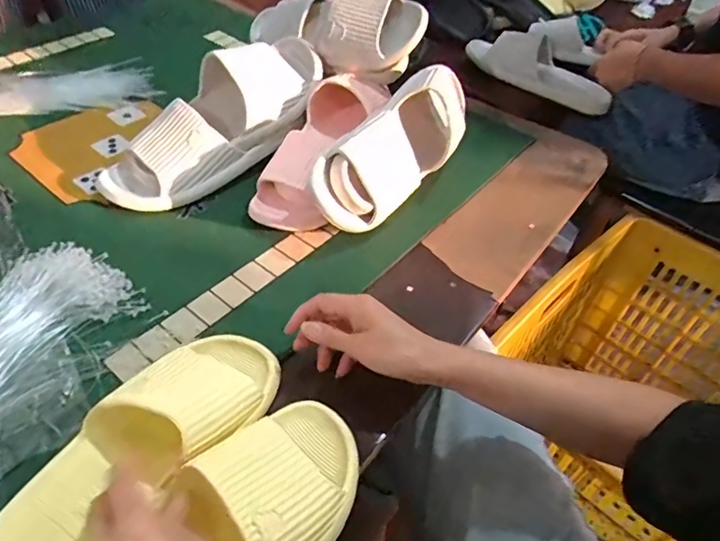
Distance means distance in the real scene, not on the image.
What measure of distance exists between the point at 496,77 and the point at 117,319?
73.0 cm

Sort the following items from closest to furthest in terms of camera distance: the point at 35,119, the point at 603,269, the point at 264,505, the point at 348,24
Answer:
1. the point at 264,505
2. the point at 348,24
3. the point at 35,119
4. the point at 603,269

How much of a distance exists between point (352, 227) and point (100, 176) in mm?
332

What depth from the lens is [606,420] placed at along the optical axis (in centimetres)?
42.4

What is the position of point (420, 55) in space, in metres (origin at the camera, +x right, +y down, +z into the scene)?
(0.102, -0.360, 0.845)

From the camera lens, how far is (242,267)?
56.3 cm

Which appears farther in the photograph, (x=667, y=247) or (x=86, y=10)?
(x=86, y=10)

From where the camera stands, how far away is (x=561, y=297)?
0.810 m

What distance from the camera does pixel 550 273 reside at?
1293 mm

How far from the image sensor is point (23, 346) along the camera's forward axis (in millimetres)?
459

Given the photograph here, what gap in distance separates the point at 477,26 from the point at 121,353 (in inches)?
36.75

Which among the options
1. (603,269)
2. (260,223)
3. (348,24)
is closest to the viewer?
(260,223)

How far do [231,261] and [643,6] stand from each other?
144.9cm

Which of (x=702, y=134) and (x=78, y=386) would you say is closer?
(x=78, y=386)

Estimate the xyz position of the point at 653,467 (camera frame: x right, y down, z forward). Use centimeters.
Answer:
(24.1, 16.2, 41.4)

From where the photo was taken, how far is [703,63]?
755 millimetres

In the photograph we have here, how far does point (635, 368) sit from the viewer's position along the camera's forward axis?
1.016 meters

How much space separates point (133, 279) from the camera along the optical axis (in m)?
0.534

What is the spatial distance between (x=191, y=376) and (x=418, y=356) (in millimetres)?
184

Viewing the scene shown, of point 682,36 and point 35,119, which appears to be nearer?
point 35,119

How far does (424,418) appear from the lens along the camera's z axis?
19.76 inches

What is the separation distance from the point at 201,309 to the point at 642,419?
0.419 meters

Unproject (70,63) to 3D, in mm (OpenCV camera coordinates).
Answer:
(-517, -370, 901)
